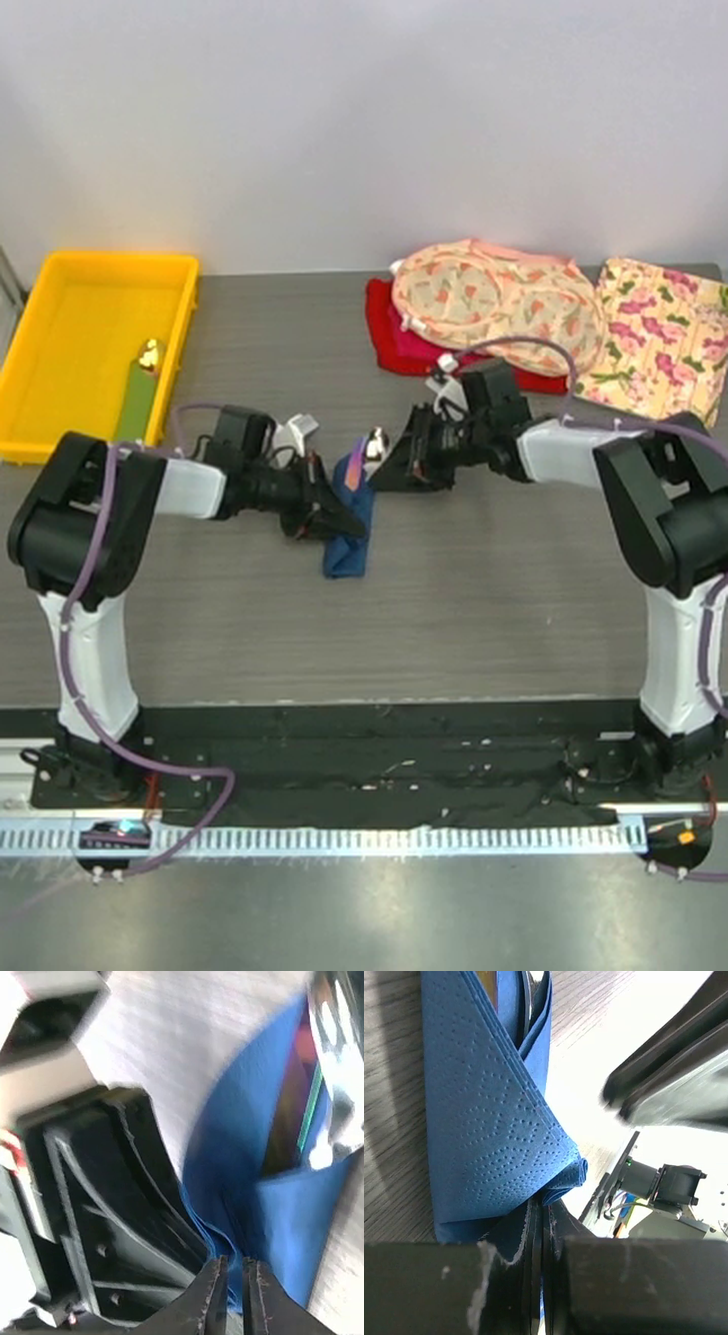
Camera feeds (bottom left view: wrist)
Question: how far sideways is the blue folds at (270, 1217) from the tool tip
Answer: Right by 1.4 cm

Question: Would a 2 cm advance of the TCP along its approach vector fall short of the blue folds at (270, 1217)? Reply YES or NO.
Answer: YES

